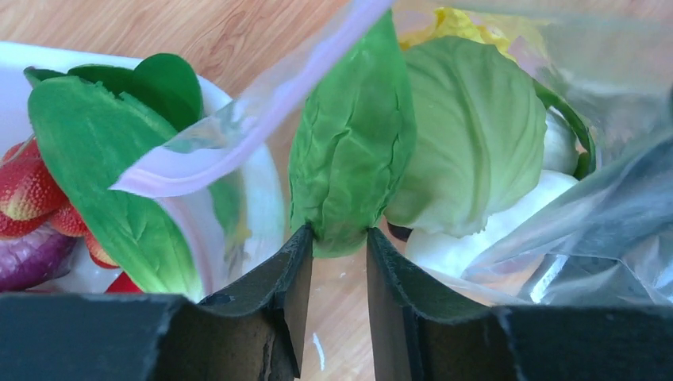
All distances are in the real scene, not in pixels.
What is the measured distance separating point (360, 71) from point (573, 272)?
0.320 meters

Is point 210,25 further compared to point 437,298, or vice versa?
point 210,25

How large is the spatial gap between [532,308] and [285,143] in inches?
11.90

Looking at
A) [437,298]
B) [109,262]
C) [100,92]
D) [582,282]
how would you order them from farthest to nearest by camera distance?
[582,282] → [109,262] → [100,92] → [437,298]

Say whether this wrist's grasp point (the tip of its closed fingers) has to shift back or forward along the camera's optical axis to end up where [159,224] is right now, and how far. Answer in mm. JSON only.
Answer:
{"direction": "forward", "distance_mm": 29}

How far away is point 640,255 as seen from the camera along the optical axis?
314 mm

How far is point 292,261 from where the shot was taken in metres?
0.102

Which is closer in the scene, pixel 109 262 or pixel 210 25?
pixel 109 262

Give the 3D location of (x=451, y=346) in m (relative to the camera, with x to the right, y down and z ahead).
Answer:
(0.015, 0.021, 0.046)

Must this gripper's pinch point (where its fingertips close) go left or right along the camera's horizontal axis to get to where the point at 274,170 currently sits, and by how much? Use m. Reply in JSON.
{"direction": "left", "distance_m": 0.034}

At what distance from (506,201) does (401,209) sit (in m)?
0.053

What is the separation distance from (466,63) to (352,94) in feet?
0.235

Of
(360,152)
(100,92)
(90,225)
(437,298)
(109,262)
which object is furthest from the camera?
(109,262)

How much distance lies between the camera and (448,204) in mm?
149

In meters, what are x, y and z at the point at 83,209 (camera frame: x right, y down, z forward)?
(-0.136, 0.009, 0.178)

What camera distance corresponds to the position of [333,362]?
309mm

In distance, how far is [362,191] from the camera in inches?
4.99

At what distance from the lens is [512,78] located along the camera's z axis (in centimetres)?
15.4

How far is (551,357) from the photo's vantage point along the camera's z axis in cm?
3.1

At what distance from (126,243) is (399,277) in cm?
16.9

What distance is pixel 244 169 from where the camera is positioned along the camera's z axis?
17.6 centimetres

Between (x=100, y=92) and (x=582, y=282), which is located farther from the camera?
(x=582, y=282)

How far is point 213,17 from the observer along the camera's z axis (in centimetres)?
33.9

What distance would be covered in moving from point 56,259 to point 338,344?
0.243m

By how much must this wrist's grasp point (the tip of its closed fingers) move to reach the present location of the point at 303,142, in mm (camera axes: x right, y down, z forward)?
(-13, -36, -23)

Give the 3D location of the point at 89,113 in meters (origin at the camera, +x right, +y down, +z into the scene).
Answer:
(-0.110, -0.035, 0.147)

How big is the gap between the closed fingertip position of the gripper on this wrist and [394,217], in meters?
0.027
